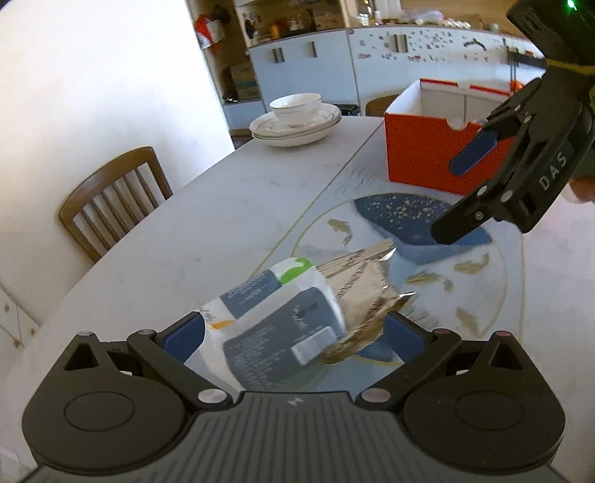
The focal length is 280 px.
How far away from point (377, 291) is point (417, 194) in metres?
0.21

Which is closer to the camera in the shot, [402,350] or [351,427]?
[351,427]

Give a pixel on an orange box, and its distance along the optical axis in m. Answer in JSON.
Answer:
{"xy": [427, 148], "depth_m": 0.321}

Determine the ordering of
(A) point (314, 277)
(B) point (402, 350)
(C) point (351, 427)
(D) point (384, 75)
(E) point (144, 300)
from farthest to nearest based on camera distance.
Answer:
(D) point (384, 75), (E) point (144, 300), (A) point (314, 277), (B) point (402, 350), (C) point (351, 427)

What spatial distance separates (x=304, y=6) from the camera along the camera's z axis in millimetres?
1791

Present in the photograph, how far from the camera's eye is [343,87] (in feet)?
6.41

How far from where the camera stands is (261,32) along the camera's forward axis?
2087mm

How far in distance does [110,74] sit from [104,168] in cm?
38.2

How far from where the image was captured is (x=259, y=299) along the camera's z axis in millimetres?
204

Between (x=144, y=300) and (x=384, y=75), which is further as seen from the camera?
(x=384, y=75)

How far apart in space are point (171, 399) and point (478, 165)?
382 mm

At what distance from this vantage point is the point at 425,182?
1.167 ft

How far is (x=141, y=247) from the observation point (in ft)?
1.32

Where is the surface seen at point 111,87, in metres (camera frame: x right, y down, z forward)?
(-0.708, -0.598, 0.756)

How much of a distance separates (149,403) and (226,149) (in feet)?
4.70

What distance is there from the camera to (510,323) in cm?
19.2

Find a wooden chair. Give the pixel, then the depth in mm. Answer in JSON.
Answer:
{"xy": [111, 200], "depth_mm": 872}

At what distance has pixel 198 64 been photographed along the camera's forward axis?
103.6 centimetres

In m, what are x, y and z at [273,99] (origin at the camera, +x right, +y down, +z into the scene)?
(-0.216, -1.378, 2.379)
